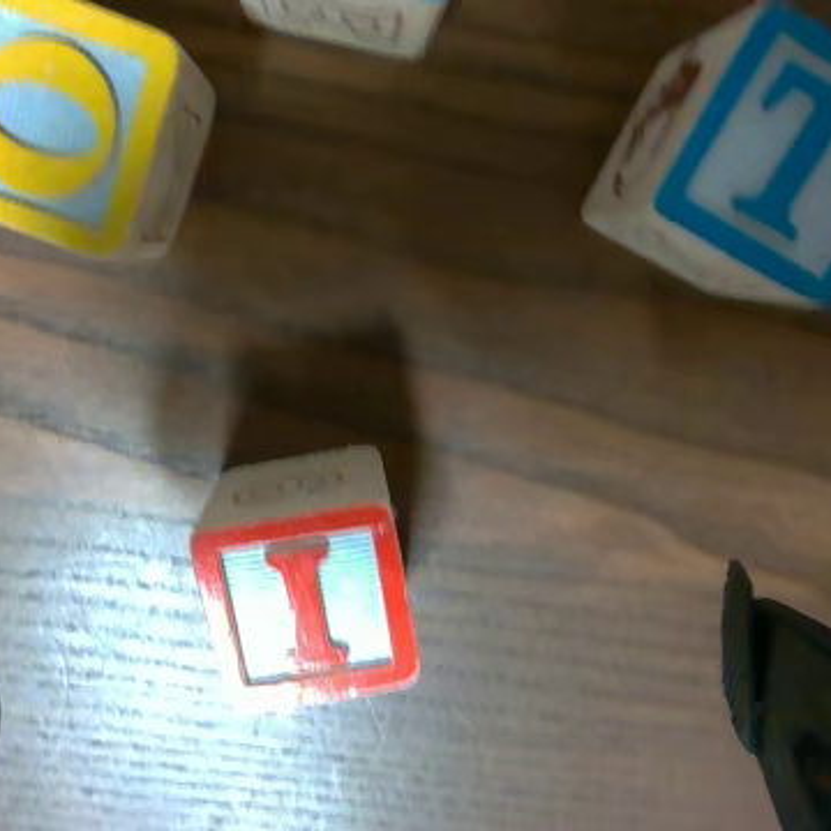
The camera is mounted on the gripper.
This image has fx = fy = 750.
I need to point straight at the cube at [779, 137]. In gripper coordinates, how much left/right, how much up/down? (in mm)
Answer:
Go 57 mm right and 63 mm up.
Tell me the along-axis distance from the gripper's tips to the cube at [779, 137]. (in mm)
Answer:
That'd be 33 mm.
